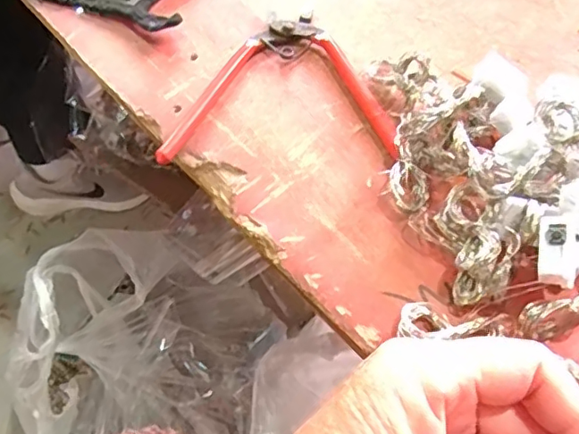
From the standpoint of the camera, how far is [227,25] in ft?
1.255

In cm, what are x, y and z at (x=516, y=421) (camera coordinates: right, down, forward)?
(7.3, 6.6, 18.2)

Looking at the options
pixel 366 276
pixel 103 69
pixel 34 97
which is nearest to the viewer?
pixel 366 276

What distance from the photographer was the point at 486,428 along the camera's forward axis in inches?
7.22

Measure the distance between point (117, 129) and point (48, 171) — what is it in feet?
0.709

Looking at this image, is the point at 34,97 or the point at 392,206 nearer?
the point at 392,206

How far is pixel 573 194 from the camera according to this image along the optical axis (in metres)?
0.237

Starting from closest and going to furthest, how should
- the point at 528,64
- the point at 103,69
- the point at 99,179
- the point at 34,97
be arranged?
the point at 528,64 → the point at 103,69 → the point at 34,97 → the point at 99,179

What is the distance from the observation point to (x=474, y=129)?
11.24 inches

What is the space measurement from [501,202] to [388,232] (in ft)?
0.177

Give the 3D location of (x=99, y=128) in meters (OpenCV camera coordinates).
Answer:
(-0.251, -0.118, 0.747)

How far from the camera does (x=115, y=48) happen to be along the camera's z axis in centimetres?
37.5

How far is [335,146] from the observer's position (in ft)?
1.017

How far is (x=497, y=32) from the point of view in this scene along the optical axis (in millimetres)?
352

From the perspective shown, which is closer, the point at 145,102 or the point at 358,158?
the point at 358,158

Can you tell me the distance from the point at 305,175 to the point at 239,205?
0.128 feet

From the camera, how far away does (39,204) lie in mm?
955

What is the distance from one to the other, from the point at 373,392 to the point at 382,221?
125 millimetres

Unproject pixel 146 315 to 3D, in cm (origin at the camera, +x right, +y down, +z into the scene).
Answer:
(-17.1, 11.9, 67.9)

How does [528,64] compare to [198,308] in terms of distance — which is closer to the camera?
[528,64]

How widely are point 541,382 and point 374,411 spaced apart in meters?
0.054

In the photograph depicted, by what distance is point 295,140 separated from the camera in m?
0.315
